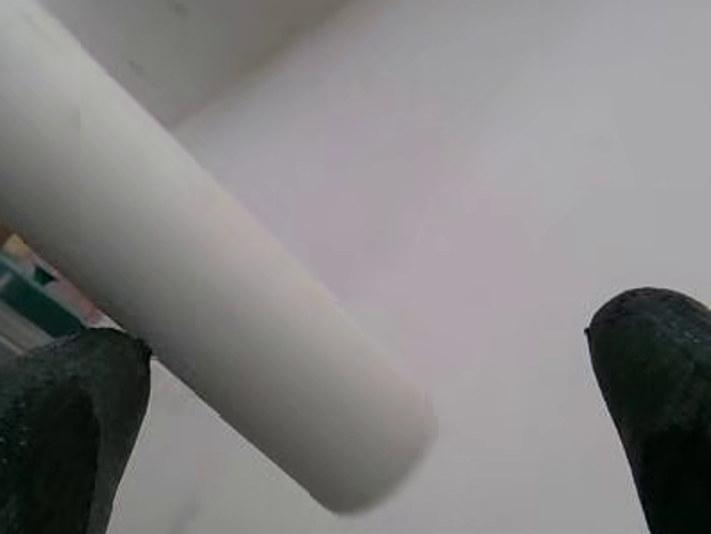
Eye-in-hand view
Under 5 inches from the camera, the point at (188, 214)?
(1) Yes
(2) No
1
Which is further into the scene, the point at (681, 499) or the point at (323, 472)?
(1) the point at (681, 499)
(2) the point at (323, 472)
2
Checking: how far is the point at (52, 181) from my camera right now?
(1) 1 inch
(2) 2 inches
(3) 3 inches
3
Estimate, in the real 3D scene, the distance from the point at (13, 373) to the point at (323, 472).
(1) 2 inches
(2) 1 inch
1
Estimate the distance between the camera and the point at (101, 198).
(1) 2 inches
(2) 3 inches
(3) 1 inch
2
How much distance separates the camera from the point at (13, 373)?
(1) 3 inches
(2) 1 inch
1
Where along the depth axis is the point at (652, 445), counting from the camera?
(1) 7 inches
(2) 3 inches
2
